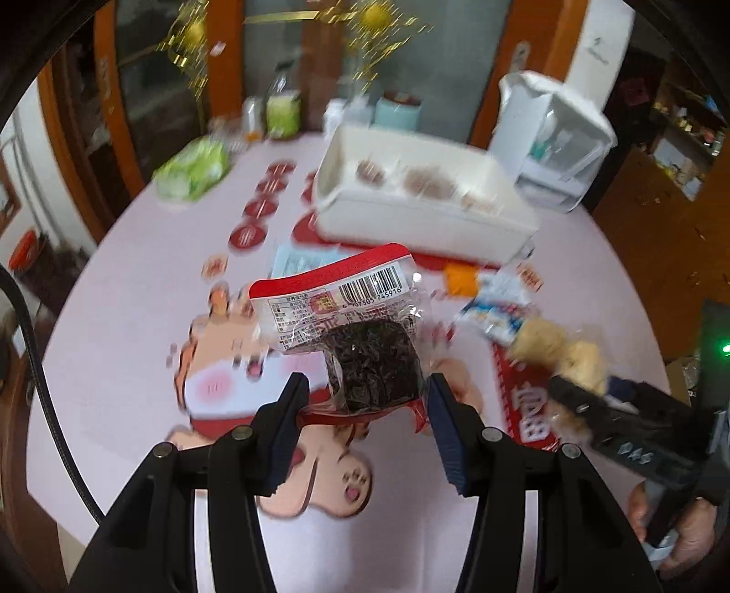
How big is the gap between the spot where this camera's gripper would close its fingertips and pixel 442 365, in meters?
0.184

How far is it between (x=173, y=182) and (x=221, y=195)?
9.9cm

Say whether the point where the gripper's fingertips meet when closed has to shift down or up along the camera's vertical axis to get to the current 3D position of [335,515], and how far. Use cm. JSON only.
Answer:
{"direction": "down", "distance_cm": 14.4}

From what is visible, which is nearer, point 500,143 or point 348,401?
point 348,401

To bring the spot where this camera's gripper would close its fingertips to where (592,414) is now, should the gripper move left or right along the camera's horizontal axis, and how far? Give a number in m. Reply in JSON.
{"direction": "right", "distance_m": 0.143}

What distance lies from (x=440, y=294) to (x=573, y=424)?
0.231 m

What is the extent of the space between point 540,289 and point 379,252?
0.365 m

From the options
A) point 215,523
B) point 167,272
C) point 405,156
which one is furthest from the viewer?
point 405,156

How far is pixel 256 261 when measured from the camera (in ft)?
1.112

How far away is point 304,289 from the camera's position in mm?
134

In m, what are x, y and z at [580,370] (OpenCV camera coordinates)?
(0.153, 0.043, 0.151)

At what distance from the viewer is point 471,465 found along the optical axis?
6.3 centimetres

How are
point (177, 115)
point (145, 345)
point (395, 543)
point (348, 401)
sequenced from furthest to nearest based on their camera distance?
point (177, 115) > point (145, 345) > point (395, 543) > point (348, 401)

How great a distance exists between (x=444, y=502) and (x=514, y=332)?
20.2cm

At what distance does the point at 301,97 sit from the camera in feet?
1.744

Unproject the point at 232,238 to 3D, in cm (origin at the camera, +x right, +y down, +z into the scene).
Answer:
(-18.4, -10.0, 35.7)

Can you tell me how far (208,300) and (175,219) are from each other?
0.199 meters

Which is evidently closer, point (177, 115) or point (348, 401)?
point (348, 401)

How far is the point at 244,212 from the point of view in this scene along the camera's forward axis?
39.2 cm

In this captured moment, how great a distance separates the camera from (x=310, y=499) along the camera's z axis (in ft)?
0.657

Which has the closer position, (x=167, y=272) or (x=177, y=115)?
(x=167, y=272)

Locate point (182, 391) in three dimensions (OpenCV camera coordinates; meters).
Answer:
(-0.183, 0.084, 0.234)

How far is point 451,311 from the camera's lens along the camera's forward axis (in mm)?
333

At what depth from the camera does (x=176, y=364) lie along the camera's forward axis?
248 millimetres

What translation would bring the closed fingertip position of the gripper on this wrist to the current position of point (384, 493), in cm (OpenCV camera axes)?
(2.0, 12.9, 8.1)

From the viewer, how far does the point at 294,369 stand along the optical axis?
0.268m

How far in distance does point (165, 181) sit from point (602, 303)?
2.766 ft
